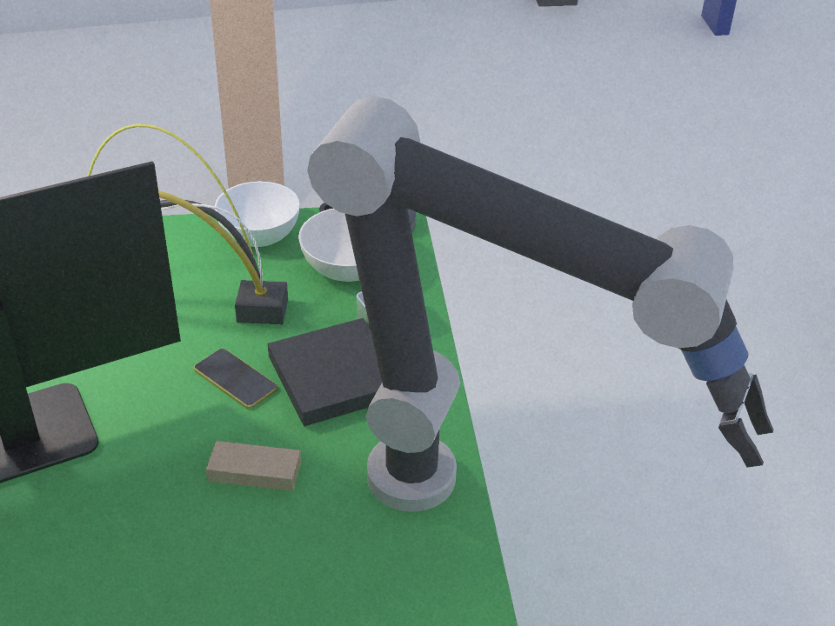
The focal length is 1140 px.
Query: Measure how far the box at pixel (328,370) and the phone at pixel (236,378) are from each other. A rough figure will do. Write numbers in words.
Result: Sixteen centimetres
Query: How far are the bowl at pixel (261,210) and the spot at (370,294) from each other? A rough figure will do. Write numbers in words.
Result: Eighty-two centimetres
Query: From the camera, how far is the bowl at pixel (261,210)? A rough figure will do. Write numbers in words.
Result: Two hundred twenty-seven centimetres
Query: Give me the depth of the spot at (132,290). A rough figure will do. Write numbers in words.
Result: One hundred seventy-four centimetres
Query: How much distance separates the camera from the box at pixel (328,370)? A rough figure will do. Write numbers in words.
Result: One hundred ninety centimetres
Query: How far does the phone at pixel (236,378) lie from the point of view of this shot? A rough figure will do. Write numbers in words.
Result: One hundred ninety-two centimetres
